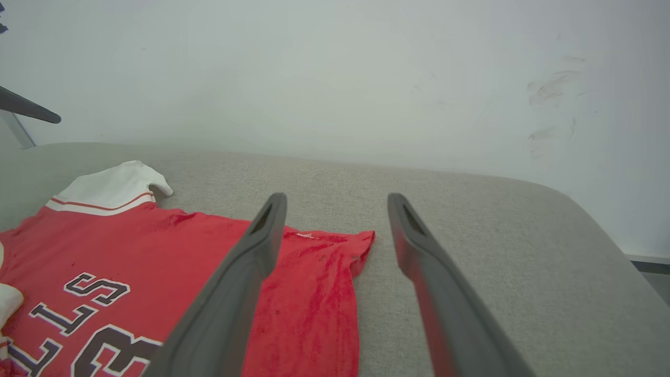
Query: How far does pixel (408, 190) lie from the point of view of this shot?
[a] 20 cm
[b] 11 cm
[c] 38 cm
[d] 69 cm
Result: [c]
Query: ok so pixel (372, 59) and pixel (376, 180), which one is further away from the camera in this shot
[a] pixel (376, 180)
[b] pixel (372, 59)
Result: [b]
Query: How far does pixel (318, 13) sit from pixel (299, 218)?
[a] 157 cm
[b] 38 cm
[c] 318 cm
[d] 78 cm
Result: [b]
